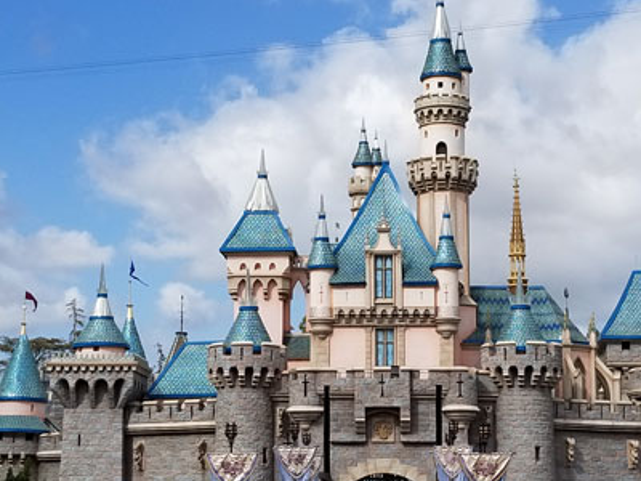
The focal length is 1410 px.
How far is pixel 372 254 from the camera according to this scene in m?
45.3

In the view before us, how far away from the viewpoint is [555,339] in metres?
48.1

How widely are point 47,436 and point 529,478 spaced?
16861 millimetres

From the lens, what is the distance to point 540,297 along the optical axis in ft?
167

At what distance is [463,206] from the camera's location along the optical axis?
49197 mm

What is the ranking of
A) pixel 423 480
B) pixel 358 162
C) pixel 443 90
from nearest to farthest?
pixel 423 480 → pixel 443 90 → pixel 358 162

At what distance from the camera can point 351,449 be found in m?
42.5

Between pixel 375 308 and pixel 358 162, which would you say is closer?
pixel 375 308

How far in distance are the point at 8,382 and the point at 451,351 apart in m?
15.9

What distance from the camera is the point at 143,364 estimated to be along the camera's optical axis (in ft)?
153

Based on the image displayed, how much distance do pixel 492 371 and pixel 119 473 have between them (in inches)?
482

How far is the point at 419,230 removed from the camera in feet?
154

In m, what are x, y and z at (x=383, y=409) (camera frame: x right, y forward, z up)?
(1.92, 42.53, -5.12)

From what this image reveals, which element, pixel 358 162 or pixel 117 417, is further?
pixel 358 162

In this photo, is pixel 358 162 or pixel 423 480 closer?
pixel 423 480

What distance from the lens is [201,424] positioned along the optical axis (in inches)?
1740

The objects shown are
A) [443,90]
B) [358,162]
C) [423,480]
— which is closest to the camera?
[423,480]

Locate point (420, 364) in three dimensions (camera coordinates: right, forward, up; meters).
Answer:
(3.19, 44.79, -3.96)

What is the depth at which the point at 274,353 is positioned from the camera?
4321 cm

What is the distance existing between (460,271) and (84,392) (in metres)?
13.3

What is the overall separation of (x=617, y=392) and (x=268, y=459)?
1352cm

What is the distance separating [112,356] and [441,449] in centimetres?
1156

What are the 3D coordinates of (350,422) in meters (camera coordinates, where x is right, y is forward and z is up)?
(0.90, 42.64, -5.52)
